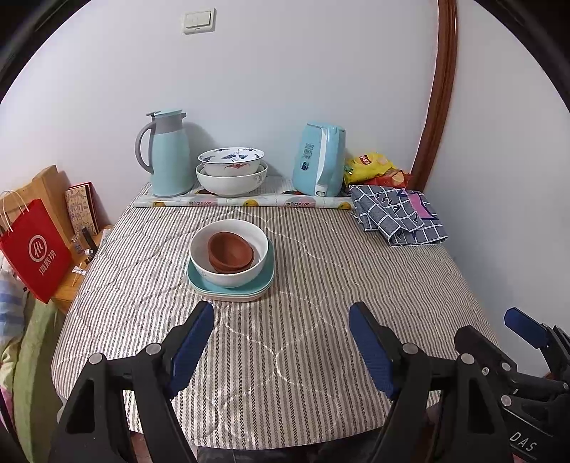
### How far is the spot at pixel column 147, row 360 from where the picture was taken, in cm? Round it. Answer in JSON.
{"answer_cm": 7}

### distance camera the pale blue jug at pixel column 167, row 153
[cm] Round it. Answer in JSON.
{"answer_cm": 47}

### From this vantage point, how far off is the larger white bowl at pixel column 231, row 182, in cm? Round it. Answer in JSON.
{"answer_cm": 49}

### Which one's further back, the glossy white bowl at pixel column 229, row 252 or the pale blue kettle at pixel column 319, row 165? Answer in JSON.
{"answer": "pale blue kettle"}

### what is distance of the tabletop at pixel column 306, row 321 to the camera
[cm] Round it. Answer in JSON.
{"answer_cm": 32}

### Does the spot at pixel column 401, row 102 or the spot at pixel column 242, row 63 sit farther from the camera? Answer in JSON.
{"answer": "spot at pixel column 401, row 102"}

